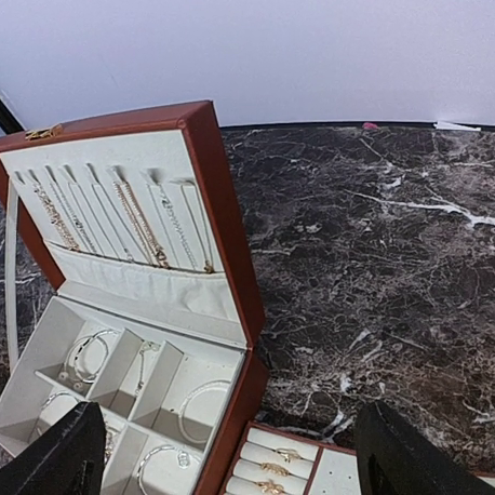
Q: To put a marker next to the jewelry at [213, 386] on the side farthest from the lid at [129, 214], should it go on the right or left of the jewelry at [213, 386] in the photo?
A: right
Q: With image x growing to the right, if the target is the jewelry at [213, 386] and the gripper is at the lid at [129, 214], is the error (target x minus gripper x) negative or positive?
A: positive
